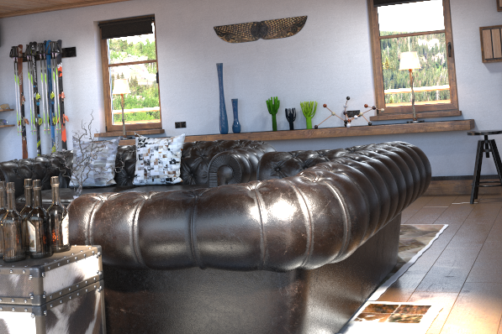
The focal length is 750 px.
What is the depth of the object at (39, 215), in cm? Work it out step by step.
Edges: (34, 181), (41, 257)
Real size ≈ 28.8 cm
Size in the image = √((41 − 34)² + (257 − 181)²) = 76 px
Depth = focal length × real size ÷ size in the image = 750 × 28.8 ÷ 76 = 284.2 cm
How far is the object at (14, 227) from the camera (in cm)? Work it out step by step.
Edges: (12, 182), (14, 261)
Real size ≈ 29.3 cm
Size in the image = √((14 − 12)² + (261 − 182)²) = 79 px
Depth = focal length × real size ÷ size in the image = 750 × 29.3 ÷ 79 = 278.2 cm
